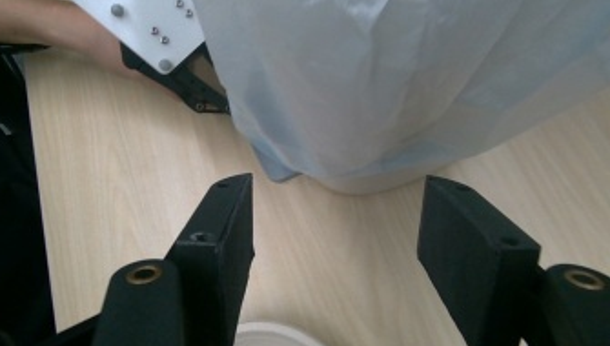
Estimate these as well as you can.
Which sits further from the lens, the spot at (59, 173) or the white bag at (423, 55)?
the spot at (59, 173)
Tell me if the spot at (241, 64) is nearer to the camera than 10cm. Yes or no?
no
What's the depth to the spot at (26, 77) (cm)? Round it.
about 38cm
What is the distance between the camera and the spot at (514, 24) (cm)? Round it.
about 12cm
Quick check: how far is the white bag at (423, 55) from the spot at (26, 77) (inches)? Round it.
about 16in
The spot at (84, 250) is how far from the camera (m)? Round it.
about 0.33m
